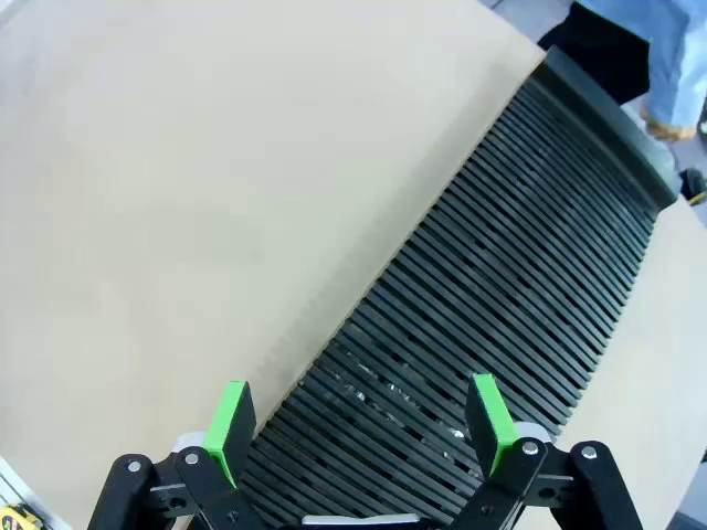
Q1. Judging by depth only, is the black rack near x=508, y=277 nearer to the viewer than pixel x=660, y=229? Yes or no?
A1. yes

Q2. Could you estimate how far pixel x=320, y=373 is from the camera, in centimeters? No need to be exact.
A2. The camera is 23 cm from pixel x=320, y=373.

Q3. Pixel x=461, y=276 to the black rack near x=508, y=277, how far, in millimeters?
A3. Straight line: 36 mm.

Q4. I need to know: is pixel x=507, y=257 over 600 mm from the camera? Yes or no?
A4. no

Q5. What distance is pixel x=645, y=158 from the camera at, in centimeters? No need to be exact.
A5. Around 27 cm.

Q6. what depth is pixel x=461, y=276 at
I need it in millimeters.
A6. 252 mm from the camera.

